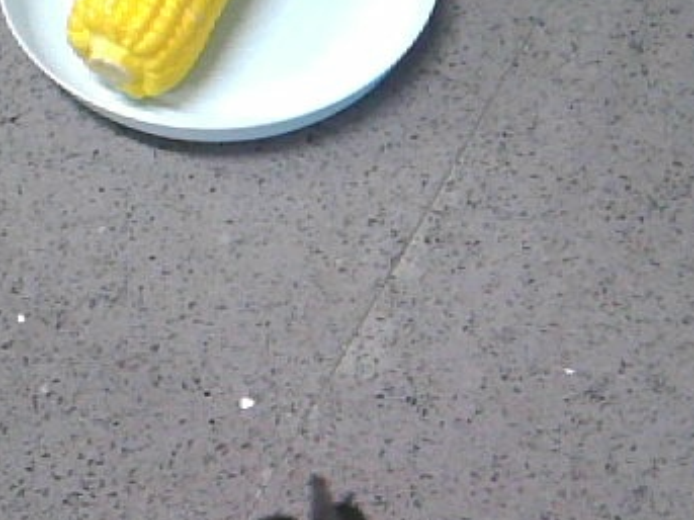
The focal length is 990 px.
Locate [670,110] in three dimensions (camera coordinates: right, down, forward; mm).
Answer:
(130, -60, 414)

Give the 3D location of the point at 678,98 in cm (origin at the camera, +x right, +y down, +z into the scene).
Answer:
(13.4, -6.5, 41.8)

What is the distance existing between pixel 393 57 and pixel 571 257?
0.343 feet

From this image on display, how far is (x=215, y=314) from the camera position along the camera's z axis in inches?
14.01

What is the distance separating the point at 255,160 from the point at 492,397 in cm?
13.1

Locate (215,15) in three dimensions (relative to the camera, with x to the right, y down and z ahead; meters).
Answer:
(-0.052, -0.097, 0.400)

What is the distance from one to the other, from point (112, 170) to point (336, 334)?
11.2 centimetres

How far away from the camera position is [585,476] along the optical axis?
13.05 inches

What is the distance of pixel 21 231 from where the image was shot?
0.37 meters

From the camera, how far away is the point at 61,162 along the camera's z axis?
388mm

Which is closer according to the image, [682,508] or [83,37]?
[682,508]

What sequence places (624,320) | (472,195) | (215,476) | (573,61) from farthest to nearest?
(573,61), (472,195), (624,320), (215,476)

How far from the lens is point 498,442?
0.34 m

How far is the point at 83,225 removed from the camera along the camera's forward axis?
1.224 feet

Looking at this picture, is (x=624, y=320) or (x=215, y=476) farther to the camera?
(x=624, y=320)

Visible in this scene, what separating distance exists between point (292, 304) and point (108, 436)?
0.263 feet

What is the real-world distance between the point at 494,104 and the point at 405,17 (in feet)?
0.17

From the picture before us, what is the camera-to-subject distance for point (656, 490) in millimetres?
330

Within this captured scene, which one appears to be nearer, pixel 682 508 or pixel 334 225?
pixel 682 508

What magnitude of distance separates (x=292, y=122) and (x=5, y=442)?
0.515 feet

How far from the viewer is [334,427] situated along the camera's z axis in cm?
33.6

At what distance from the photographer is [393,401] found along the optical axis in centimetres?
34.2

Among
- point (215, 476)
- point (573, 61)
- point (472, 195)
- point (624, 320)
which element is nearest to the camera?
point (215, 476)
